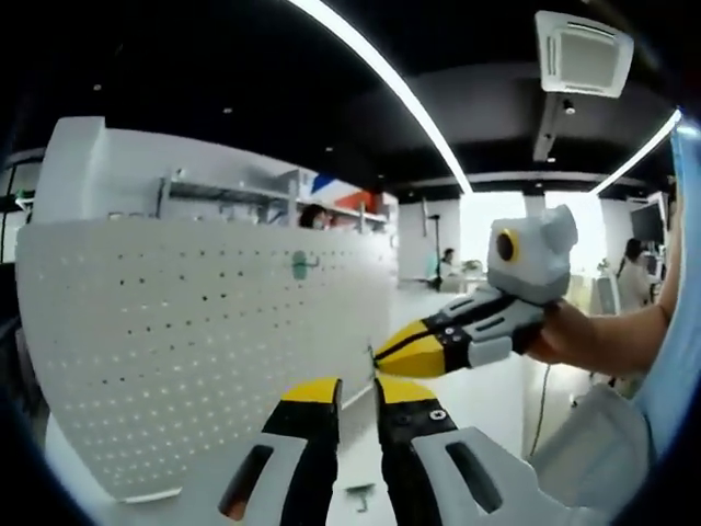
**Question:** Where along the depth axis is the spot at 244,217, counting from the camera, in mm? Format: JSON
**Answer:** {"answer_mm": 2716}

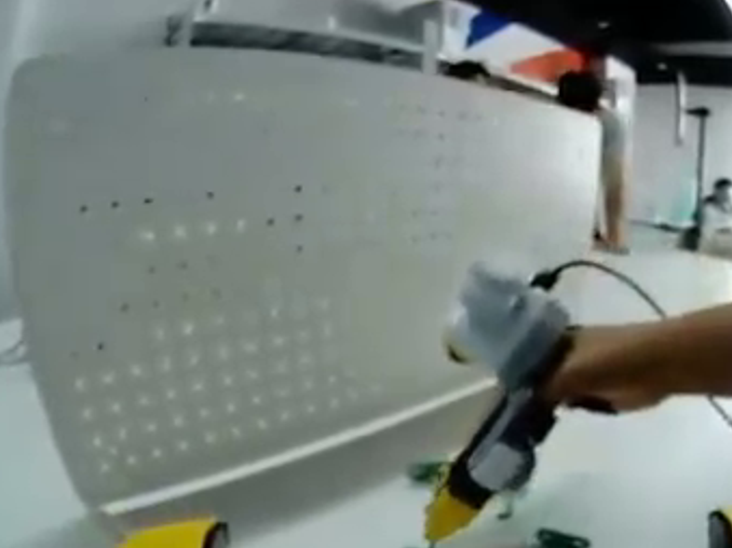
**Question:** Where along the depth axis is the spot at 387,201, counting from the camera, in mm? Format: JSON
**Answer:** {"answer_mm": 439}

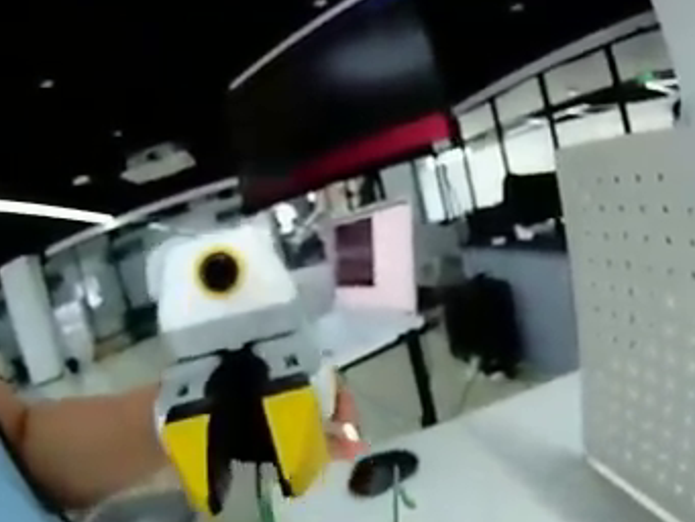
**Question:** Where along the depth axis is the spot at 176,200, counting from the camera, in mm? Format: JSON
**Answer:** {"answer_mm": 5392}

